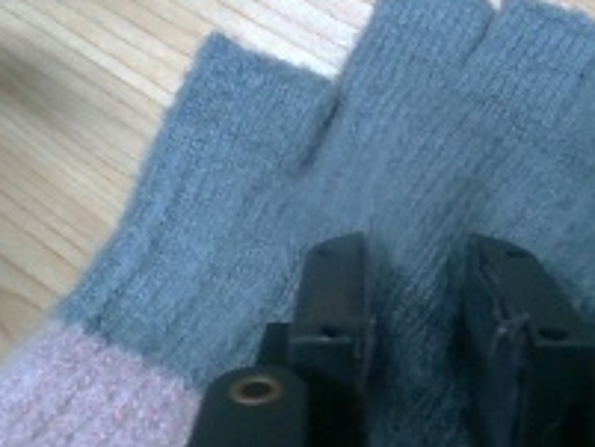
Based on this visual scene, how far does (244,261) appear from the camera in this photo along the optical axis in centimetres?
10.2

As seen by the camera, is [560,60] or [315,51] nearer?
[560,60]

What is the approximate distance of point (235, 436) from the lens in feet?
0.202

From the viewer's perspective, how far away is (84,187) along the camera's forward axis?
157 millimetres

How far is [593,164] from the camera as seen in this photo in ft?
0.320

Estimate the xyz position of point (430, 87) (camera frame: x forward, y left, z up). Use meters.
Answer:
(0.111, -0.023, 0.023)

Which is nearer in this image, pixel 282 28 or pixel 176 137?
pixel 176 137

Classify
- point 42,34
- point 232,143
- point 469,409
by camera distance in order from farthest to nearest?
point 42,34 > point 232,143 > point 469,409

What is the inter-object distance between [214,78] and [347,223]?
4.0 centimetres

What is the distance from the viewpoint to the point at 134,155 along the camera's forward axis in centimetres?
15.7

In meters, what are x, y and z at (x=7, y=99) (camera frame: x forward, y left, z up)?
(0.174, 0.074, 0.032)

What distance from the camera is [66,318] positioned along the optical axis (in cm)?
13.6

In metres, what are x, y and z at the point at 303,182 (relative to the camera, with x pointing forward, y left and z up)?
(0.106, -0.001, 0.007)

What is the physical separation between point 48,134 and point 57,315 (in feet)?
0.161

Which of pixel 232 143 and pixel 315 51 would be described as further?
pixel 315 51

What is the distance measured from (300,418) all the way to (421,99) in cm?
6.5

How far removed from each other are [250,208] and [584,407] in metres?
0.059

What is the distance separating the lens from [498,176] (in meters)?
0.101

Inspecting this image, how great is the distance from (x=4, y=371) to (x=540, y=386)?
11.4 cm

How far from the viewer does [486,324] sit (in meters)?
0.082

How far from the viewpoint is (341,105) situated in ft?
0.375

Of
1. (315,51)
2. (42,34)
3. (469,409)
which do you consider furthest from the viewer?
(42,34)

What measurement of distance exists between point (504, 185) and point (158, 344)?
60mm
